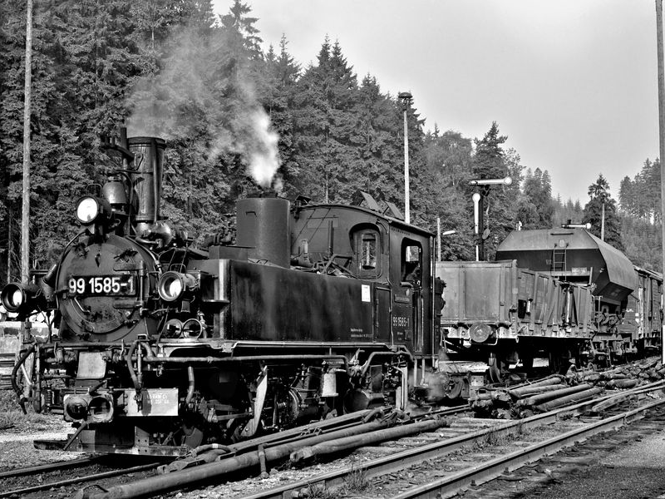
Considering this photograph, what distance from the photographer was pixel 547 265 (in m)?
22.9

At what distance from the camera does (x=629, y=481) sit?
25.6 ft

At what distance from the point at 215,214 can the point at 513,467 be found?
83.8ft

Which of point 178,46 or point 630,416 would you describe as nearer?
point 630,416

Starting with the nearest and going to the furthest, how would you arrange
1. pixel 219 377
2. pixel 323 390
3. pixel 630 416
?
pixel 219 377, pixel 323 390, pixel 630 416

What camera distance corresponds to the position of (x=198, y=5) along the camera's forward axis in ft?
93.7

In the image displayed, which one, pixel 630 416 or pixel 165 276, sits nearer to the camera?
pixel 165 276

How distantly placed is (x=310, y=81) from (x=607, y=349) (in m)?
35.4

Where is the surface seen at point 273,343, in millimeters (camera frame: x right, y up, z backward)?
(-650, -1023, -8967)

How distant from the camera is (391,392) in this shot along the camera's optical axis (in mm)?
11869

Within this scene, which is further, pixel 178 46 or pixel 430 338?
pixel 178 46

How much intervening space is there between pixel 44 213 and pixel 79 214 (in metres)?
23.0

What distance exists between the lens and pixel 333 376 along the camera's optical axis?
10148 millimetres

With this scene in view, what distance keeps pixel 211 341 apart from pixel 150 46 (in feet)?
65.2

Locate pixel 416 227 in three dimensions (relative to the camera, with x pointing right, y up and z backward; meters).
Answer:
(1.24, 0.33, -12.14)

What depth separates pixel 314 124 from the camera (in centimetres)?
4690

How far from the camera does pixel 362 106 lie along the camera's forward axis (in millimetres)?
57567

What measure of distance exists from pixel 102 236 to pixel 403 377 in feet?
17.1

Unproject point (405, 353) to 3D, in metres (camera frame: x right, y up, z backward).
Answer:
(1.06, -1.50, -11.89)

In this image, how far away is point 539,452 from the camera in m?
9.22

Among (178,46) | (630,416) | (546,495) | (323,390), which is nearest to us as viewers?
(546,495)

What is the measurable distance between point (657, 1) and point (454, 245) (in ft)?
116

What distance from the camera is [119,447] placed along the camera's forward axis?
8.32m
